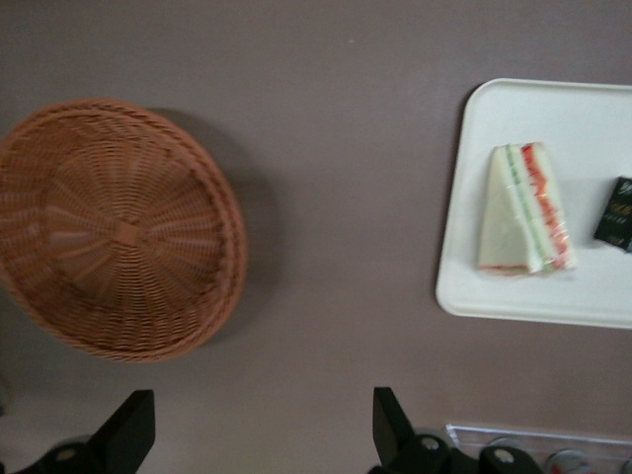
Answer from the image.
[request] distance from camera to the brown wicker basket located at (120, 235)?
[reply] 0.455 m.
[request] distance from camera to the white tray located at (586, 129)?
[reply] 0.403 m.
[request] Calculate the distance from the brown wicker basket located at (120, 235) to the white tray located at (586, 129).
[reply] 0.534 m.
